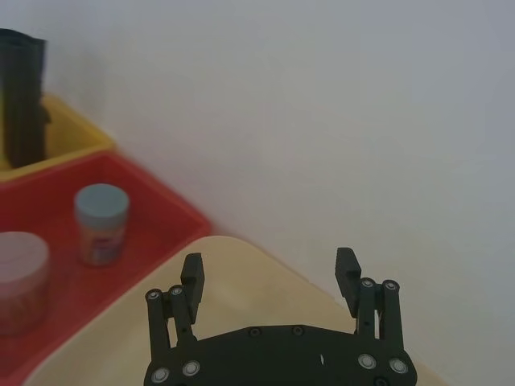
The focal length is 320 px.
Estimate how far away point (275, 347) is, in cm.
10.5
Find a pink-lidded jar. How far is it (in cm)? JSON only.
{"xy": [24, 251], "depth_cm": 24.4}
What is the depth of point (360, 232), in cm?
29.5
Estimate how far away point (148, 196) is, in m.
0.380
